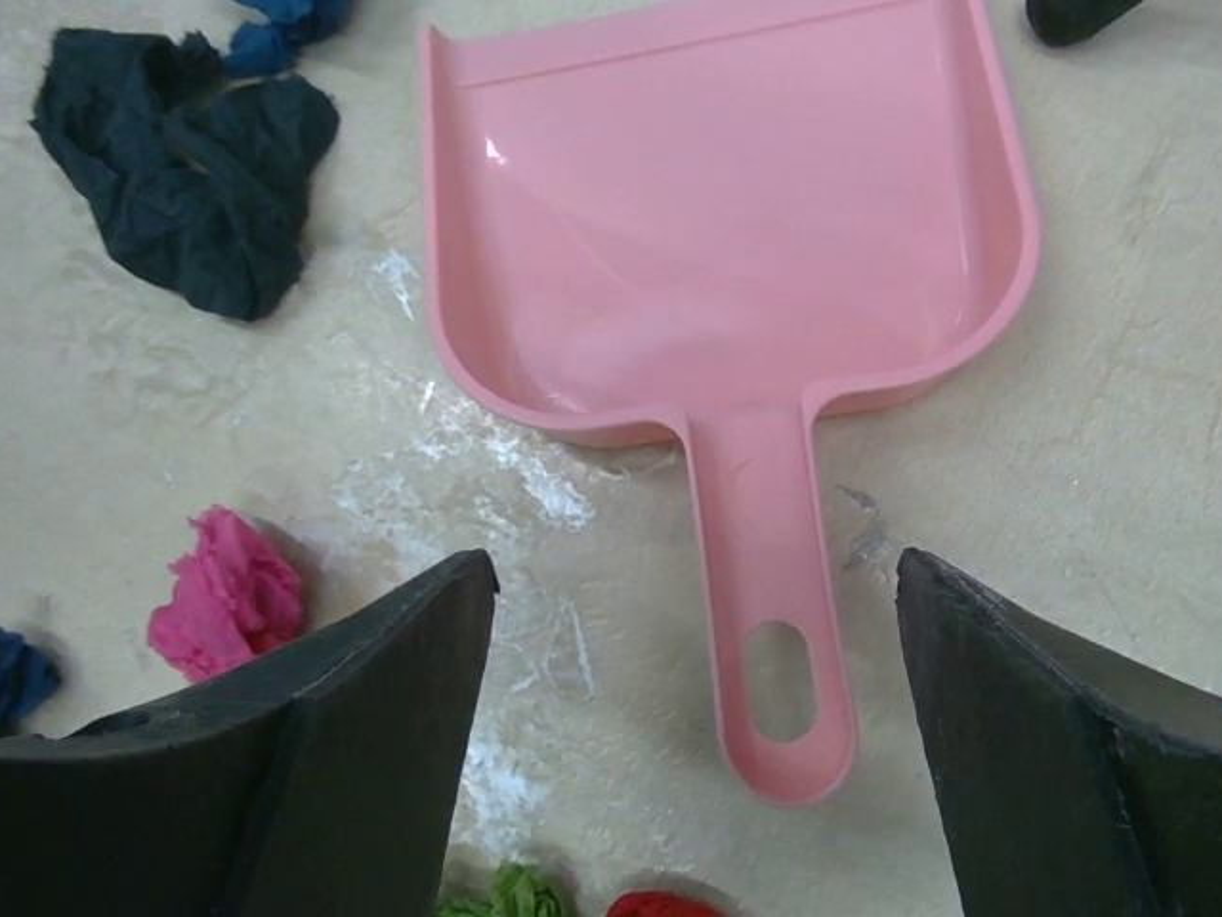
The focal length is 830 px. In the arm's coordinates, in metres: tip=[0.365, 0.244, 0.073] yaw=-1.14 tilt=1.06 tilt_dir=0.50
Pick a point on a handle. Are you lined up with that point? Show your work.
Handle: at (747, 447)
Where the gripper would land, going straight down: (701, 624)
Offset right in the image ≈ 0.010 m
Offset up in the image ≈ 0.036 m
Image right, in the arm's axes = (cos(yaw), sin(yaw)) = (cos(-1.14), sin(-1.14)) = (0.418, -0.909)
Image up, in the arm's axes = (-sin(yaw), cos(yaw)) = (0.909, 0.418)
Move = offset right × image right + offset up × image up = 0.010 × (0.418, -0.909) + 0.036 × (0.909, 0.418) = (0.037, 0.006) m
New position = tip + move = (0.365, 0.244) + (0.037, 0.006) = (0.402, 0.250) m
Length of the move = √(0.037² + 0.006²) = 0.037 m
Lined up (within 0.02 m)? 0.037 ≥ 0.02, so no
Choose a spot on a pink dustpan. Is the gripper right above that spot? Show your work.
Pink dustpan: at (732, 211)
Where the gripper would land, going straight down: (701, 624)
Offset right in the image ≈ 0.006 m
Offset up in the image ≈ 0.106 m
Image right, in the arm's axes = (cos(yaw), sin(yaw)) = (cos(-1.14), sin(-1.14)) = (0.418, -0.909)
Image up, in the arm's axes = (-sin(yaw), cos(yaw)) = (0.909, 0.418)
Move = offset right × image right + offset up × image up = 0.006 × (0.418, -0.909) + 0.106 × (0.909, 0.418) = (0.099, 0.039) m
New position = tip + move = (0.365, 0.244) + (0.099, 0.039) = (0.464, 0.283) m
Length of the move = √(0.099² + 0.039²) = 0.106 m
Lined up (within 0.02 m)? 0.106 ≥ 0.02, so no
